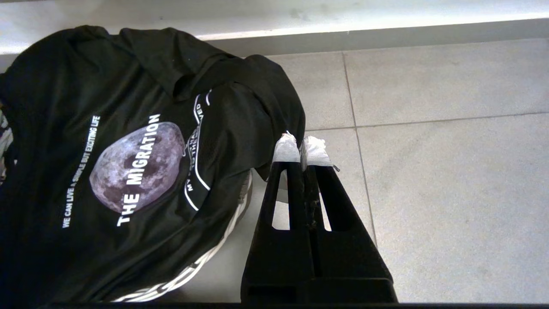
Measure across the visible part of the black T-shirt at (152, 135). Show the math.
Real span ≈ 31.2 cm
Edges: (152, 30), (152, 284)
Apparent span = 284 - 30 = 254 px
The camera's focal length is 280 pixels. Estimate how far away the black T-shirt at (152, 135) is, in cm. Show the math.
Distance = focal length · real span / apparent span = 280 · 31.2 / 254 = 34.4 cm
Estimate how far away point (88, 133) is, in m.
0.369
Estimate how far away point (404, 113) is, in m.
0.702
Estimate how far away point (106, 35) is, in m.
0.384
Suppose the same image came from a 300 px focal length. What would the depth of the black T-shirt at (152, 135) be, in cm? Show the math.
Distance = focal length · real span / apparent span = 300 · 31.2 / 254 = 36.9 cm
